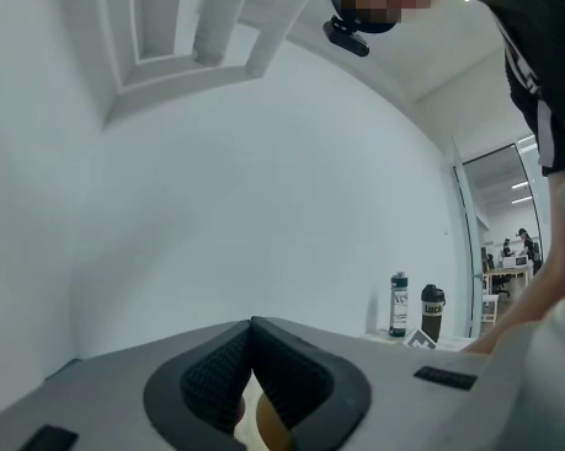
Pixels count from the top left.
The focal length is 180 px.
**How far away does the point at 156,87 sit from the point where this was shot? Report lengths in cm.**
50.1

**What depth does the camera see the point at 213,129 at? Report lengths in cm.**
58.2

**Tell me the distance from the viewpoint to the point at 251,97. Report lengths in cm.**
69.1

**Is the point at 384,140 more than 210 centimeters from where the picture was taken? Return a boolean.**
False

